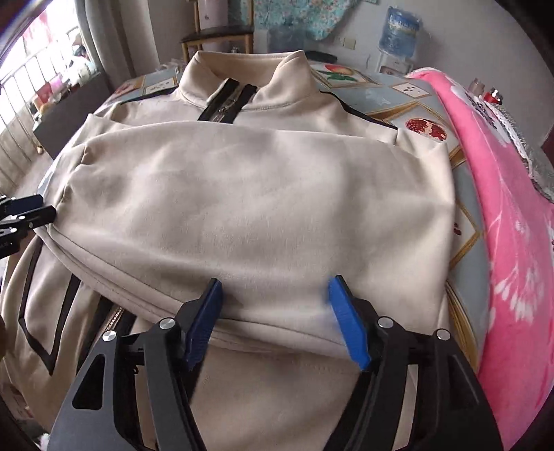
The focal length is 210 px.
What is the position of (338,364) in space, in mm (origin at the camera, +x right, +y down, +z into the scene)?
(38, 80, 104)

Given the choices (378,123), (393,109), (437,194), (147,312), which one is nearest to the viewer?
(147,312)

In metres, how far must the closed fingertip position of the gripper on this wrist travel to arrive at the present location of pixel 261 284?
0.017

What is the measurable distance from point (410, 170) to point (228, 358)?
0.669ft

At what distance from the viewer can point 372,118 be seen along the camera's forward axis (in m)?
0.217

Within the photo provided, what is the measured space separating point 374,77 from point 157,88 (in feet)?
1.371

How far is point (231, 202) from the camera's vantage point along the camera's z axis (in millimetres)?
144

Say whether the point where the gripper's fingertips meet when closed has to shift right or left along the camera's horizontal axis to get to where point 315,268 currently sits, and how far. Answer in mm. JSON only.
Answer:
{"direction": "right", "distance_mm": 22}

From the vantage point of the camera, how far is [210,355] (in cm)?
10.8

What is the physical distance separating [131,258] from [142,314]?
0.040 metres

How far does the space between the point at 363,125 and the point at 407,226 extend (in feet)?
0.460

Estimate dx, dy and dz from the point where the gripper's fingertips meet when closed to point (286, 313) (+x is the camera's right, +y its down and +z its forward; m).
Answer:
(0.005, 0.008, -0.024)

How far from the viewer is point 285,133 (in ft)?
0.585

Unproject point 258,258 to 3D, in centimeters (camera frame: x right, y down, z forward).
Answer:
(-1.0, 1.7, 12.5)

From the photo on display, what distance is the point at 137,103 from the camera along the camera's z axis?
0.784 feet

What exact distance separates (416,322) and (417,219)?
7.6 cm

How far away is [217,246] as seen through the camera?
0.129 metres

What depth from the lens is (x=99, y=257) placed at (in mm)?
121

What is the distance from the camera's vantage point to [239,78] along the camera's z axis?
236mm

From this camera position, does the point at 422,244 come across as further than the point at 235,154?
No

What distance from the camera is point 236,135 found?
0.175 metres

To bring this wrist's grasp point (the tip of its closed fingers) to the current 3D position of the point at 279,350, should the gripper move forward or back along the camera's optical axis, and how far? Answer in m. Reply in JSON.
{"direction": "back", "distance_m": 0.023}

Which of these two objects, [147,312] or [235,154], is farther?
[235,154]

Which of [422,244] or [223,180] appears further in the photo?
[223,180]

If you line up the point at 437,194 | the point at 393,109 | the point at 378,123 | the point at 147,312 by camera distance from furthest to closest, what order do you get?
1. the point at 393,109
2. the point at 378,123
3. the point at 437,194
4. the point at 147,312

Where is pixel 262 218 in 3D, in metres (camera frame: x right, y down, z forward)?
(-0.008, -0.007, 0.136)

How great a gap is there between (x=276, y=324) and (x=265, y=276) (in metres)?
0.028
